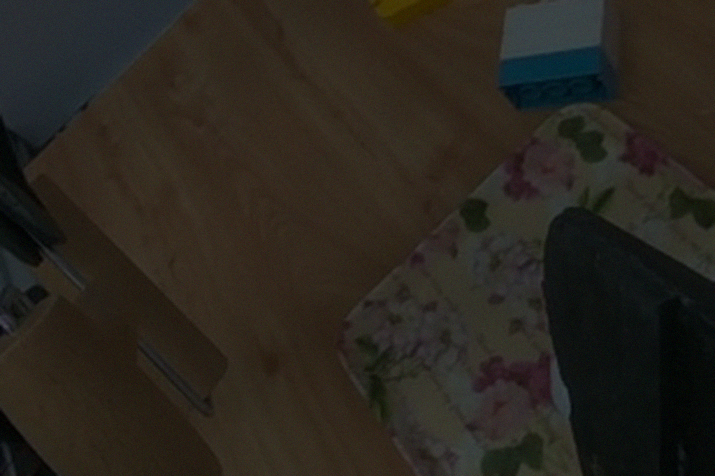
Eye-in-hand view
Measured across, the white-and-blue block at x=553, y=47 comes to 7.2 centimetres.
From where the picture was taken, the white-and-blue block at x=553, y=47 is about 59.7 centimetres away.
